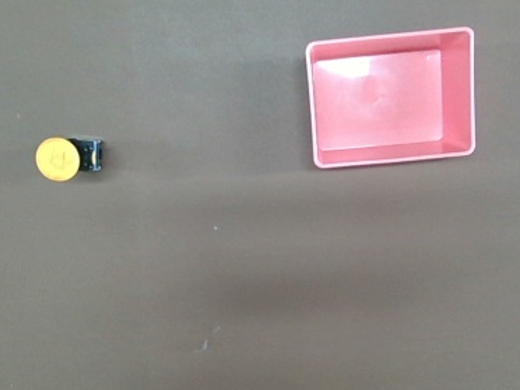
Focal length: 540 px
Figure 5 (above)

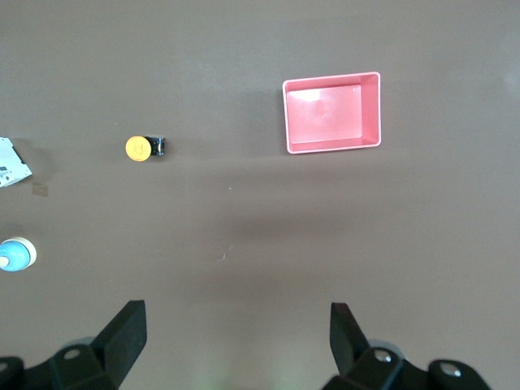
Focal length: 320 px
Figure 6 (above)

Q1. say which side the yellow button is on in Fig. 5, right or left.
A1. Left.

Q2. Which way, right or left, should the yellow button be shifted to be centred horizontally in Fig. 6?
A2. Right.

